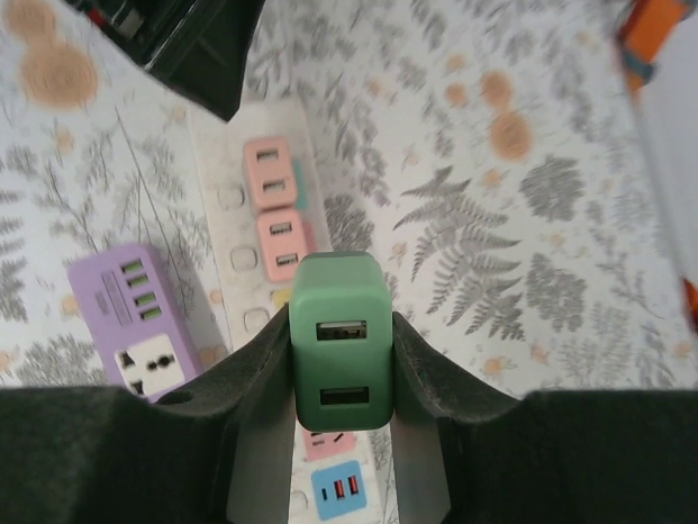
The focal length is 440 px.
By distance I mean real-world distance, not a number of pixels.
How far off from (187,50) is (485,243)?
26.8 centimetres

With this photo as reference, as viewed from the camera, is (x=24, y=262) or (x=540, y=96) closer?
(x=24, y=262)

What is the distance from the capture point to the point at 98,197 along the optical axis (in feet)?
0.983

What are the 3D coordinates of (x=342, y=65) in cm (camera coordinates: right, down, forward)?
(-0.5, -15.2, 34.1)

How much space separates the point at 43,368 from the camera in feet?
0.949

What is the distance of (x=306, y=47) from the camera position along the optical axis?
0.335 m

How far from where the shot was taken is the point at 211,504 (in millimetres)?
64

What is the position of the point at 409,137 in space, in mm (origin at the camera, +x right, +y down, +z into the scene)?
(48, -99, 352)

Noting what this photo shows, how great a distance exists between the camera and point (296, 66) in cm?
33.3

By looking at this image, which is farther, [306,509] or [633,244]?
[633,244]

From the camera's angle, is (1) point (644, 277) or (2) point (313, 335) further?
(1) point (644, 277)

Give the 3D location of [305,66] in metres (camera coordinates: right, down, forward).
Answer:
(-0.033, -0.148, 0.335)

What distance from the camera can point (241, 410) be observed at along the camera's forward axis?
71 mm

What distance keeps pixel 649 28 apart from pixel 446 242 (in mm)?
278

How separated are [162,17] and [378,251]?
0.217 metres

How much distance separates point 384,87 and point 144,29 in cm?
21.6

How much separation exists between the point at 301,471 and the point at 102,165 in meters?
0.248

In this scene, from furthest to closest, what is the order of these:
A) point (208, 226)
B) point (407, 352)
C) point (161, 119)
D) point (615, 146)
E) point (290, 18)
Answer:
point (615, 146) > point (290, 18) > point (161, 119) > point (208, 226) > point (407, 352)

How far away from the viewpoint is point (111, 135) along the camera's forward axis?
0.303 metres

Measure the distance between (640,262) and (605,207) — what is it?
0.202 feet

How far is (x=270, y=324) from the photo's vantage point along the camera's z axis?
0.413 ft

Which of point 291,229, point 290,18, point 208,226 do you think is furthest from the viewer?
point 290,18

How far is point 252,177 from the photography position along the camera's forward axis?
0.815 ft
